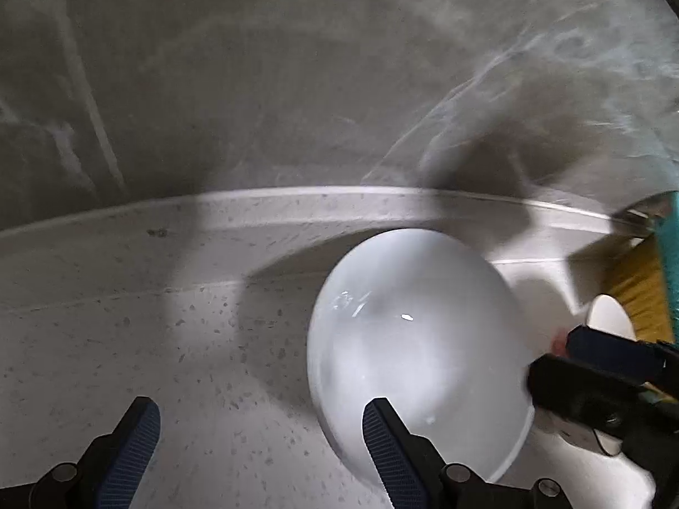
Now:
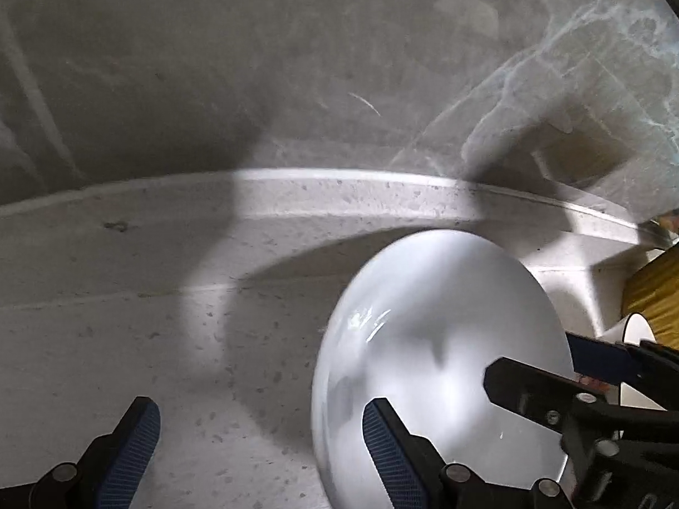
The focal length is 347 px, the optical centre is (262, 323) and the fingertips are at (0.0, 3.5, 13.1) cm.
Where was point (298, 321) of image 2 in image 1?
[297, 308]
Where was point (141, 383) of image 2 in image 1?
[170, 362]
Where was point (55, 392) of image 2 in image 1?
[95, 373]
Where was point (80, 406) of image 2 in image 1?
[118, 383]
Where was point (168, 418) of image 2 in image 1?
[192, 391]
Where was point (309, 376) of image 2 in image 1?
[306, 354]
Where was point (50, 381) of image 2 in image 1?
[90, 365]
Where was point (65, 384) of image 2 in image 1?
[105, 366]
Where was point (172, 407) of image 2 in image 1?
[196, 380]
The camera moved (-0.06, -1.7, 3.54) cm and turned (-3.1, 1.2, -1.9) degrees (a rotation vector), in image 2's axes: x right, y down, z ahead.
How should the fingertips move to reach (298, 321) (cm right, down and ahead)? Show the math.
In image 1: (297, 308)
Lens distortion: small
With the camera's turn undone = (297, 308) rotated by (3.1, -1.2, 1.9) degrees = (291, 290)
Parallax in y = 290 - 321 = -31 px
Pixels from centre = 290 - 323 = -33 px
Depth = (focal length · move down - pixels from centre · move ahead) / parallax = (347 · (-1.7) - (-33) · 3.54) / (-31) = (-589.9 - (-116.82)) / (-31) = -473.08 / (-31) = 15.3 cm
Right of the camera = (x - centre x) · depth / focal length = (298 - 262) · 15.3 / 347 = 1.6 cm
Down from the camera = (y - centre y) · depth / focal length = (321 - 323) · 15.3 / 347 = -0.1 cm
Offset = (right, down, depth) - fingertips = (1.6, -0.1, 15.3) - (0.0, 3.5, 13.1) = (1.6, -3.6, 2.2) cm
Between the fingers? no
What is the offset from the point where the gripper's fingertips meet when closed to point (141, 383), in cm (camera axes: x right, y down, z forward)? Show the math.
In image 1: (170, 362)
Lens distortion: small
With the camera's turn undone = (170, 362) rotated by (3.1, -1.2, 1.9) degrees = (162, 340)
Parallax in y = 340 - 383 = -43 px
Pixels from centre = 340 - 323 = 17 px
Depth = (focal length · move down - pixels from centre · move ahead) / parallax = (347 · (-1.7) - 17 · 3.54) / (-43) = (-589.9 - 60.18) / (-43) = -650.08 / (-43) = 15.1 cm
Right of the camera ≈ -5.6 cm
Down from the camera ≈ 2.8 cm
Offset = (right, down, depth) - fingertips = (-5.6, 2.8, 15.1) - (0.0, 3.5, 13.1) = (-5.6, -0.7, 2.0) cm
Between the fingers? no
